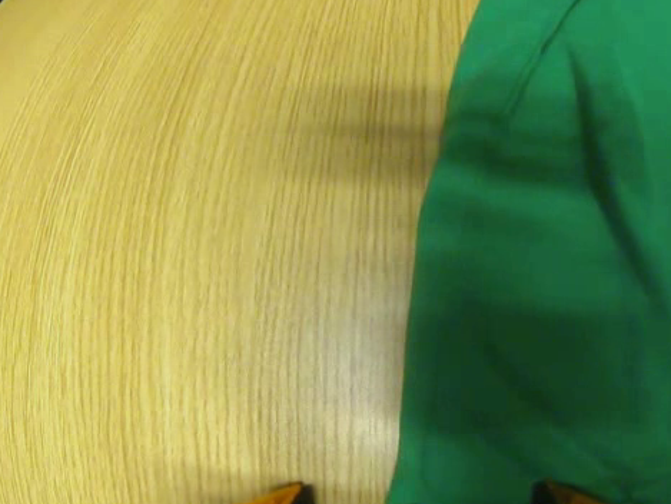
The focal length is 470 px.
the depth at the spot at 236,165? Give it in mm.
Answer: roughly 164mm
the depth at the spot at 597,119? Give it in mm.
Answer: roughly 144mm
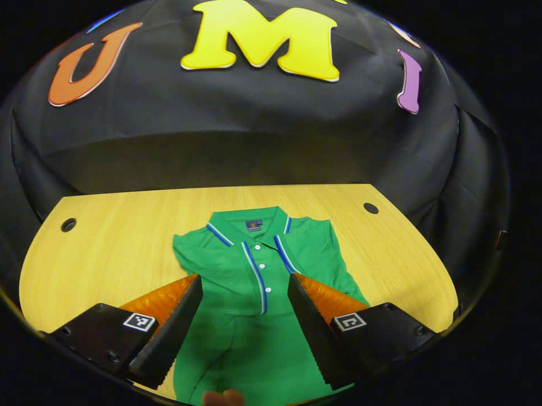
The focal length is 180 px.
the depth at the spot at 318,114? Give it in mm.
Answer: roughly 382mm
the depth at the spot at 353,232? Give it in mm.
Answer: roughly 395mm
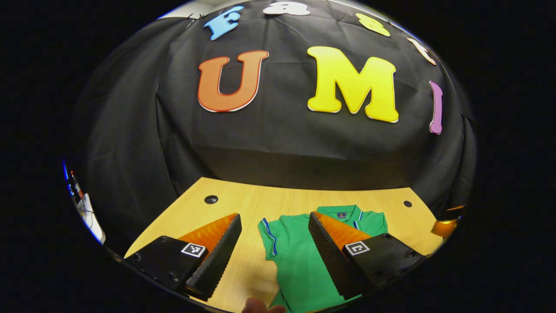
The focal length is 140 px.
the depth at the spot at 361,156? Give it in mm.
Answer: roughly 466mm
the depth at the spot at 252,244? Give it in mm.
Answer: roughly 304mm
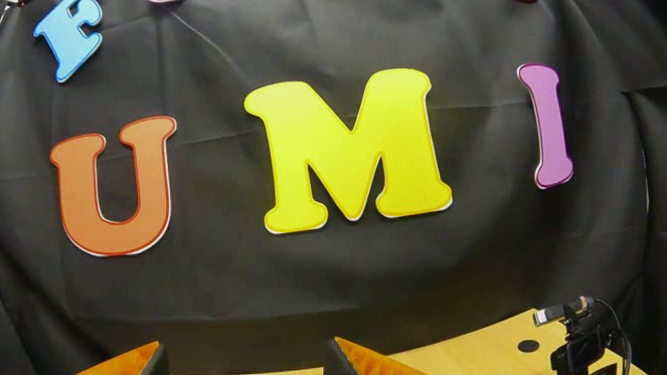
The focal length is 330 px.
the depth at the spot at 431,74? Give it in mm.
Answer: roughly 649mm
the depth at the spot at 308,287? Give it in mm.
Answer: roughly 580mm
